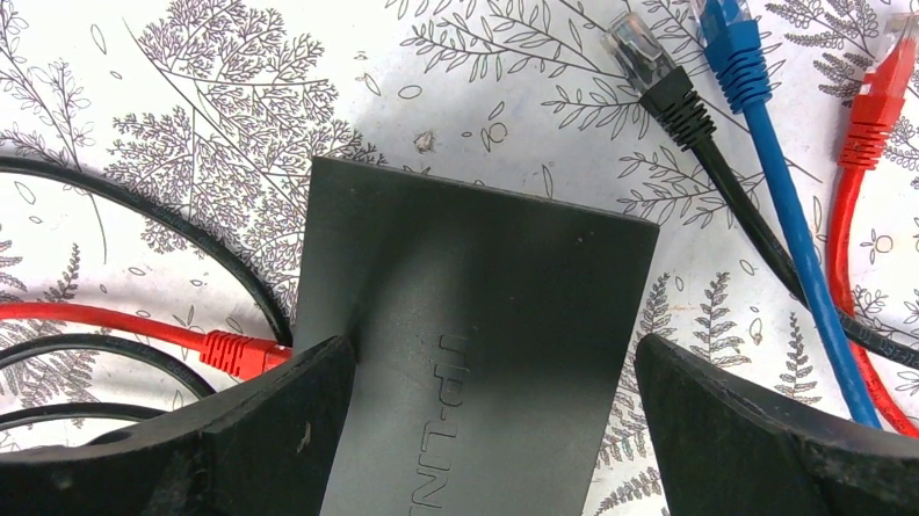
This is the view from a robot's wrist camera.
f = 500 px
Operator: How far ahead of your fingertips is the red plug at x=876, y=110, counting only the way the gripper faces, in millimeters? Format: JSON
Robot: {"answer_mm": 49}
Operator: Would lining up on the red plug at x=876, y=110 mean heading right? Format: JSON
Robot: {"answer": true}
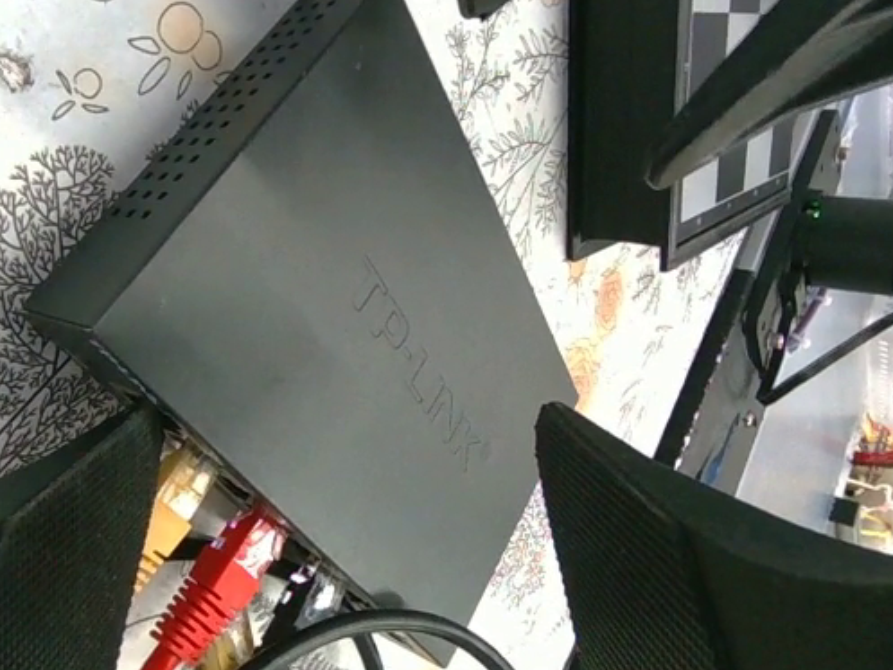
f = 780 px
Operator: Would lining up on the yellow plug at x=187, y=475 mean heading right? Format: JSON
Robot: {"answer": false}
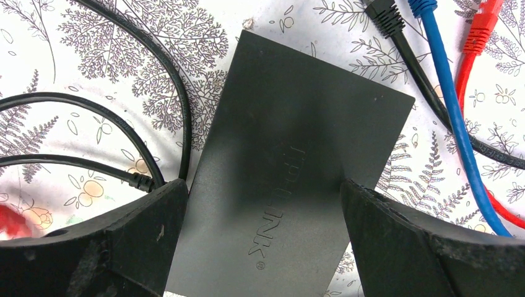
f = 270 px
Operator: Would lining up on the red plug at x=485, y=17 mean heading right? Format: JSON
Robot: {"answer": true}
